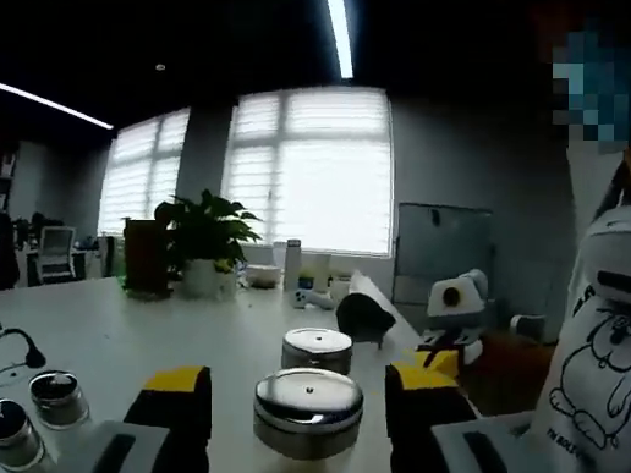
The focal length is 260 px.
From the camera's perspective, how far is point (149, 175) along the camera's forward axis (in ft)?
9.446

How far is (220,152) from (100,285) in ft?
7.470

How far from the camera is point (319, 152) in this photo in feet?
8.274

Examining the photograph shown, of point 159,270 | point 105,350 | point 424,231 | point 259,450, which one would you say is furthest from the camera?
point 424,231

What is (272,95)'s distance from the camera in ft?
8.712

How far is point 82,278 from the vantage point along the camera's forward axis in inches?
76.49

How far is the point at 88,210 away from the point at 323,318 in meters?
4.403

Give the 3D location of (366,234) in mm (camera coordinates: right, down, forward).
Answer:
(480, -26, 2399)

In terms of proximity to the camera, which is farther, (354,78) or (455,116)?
(354,78)

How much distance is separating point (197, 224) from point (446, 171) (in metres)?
2.281

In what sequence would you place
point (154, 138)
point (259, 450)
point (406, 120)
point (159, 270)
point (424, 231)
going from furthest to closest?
point (154, 138) → point (406, 120) → point (424, 231) → point (159, 270) → point (259, 450)

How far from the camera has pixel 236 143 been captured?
269.5cm

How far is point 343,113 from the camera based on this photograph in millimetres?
2502

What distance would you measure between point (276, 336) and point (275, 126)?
2574mm

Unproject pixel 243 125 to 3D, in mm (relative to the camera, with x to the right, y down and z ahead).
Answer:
(-805, -1300, 2694)

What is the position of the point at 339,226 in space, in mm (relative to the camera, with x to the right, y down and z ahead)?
(227, -94, 2445)

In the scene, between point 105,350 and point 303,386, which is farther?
point 105,350

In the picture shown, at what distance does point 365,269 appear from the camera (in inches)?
90.43

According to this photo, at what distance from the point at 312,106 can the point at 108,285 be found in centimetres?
255.1

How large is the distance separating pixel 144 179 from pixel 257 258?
2.065 m

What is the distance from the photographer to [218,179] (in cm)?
263.8

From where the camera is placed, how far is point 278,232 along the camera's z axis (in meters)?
2.547

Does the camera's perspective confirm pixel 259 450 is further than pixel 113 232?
No
